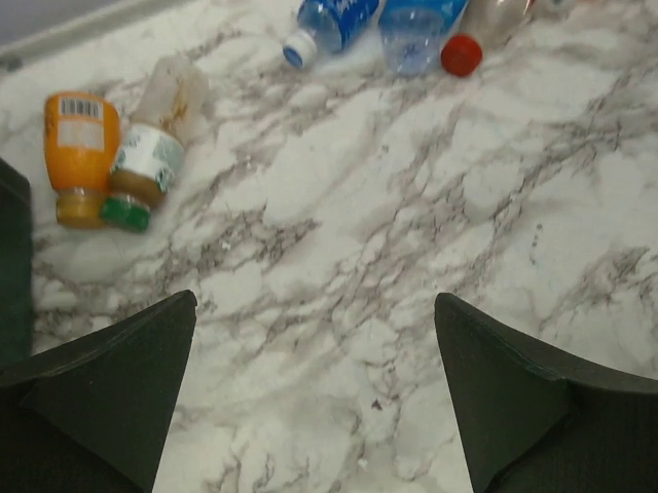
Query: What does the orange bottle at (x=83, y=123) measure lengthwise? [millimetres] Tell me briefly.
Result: Around 123 mm long.
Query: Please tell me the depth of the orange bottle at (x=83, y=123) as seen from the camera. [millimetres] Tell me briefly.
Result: Looks like 357 mm.
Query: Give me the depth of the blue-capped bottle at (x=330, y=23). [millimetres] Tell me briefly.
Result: Estimated at 403 mm.
